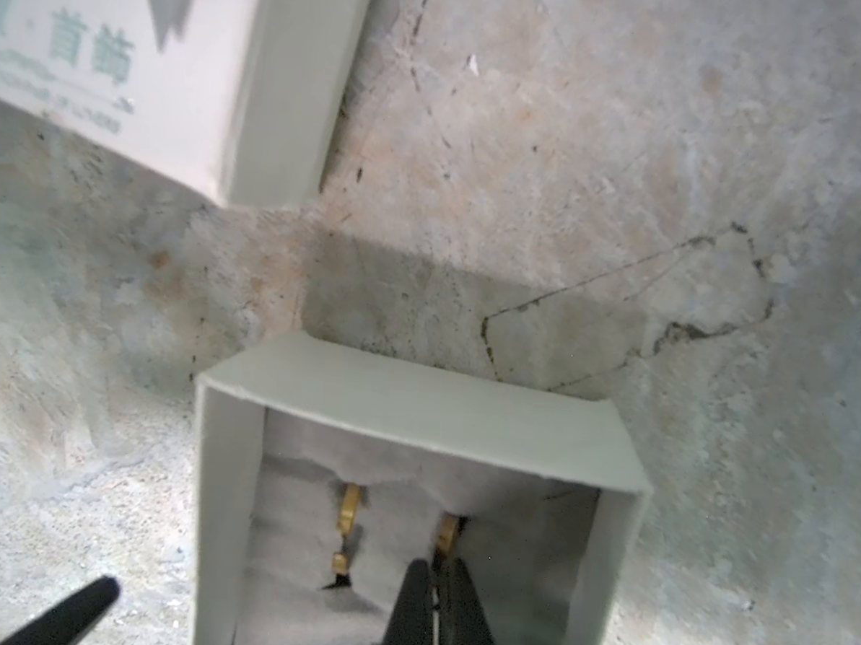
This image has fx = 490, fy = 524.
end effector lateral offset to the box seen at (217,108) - Left: 0.031 m.
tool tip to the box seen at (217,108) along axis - 0.012 m.
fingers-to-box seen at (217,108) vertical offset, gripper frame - Up: 0.081 m.
